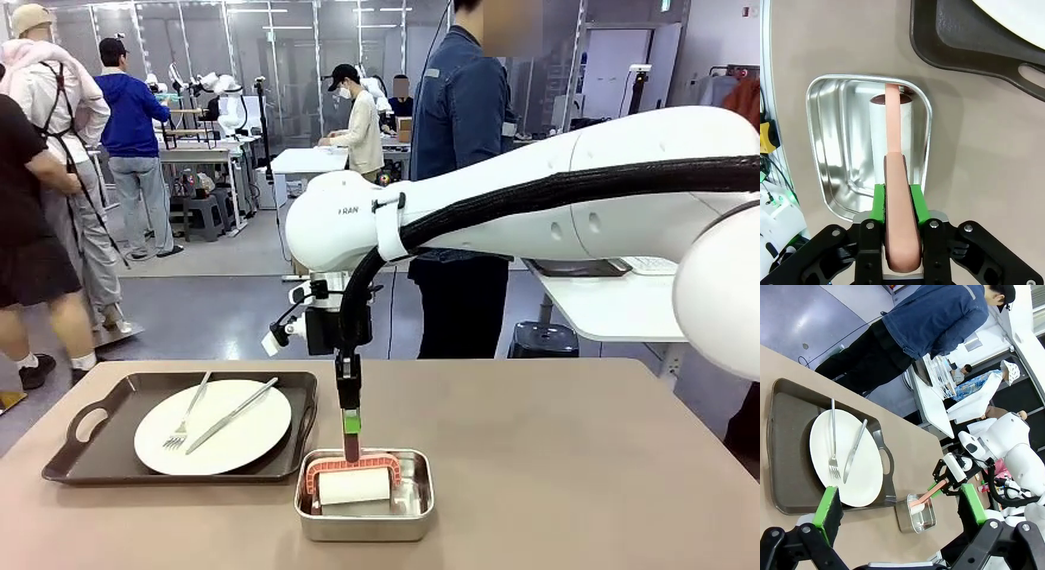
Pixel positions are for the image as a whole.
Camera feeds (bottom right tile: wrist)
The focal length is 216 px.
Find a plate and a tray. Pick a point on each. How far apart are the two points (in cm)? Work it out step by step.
Plate: pixel (859, 463), depth: about 56.3 cm
Tray: pixel (788, 446), depth: about 40.1 cm
Difference across the image: about 13.4 cm
Depth difference = 56.3 - 40.1 = 16.2 cm
Straight-line distance = sqrt(difference across the image^2 + depth difference^2) = sqrt(13.4^2 + 16.2^2) = 21.0 cm
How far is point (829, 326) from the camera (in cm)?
227.1
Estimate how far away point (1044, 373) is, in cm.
345.1
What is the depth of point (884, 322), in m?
1.08
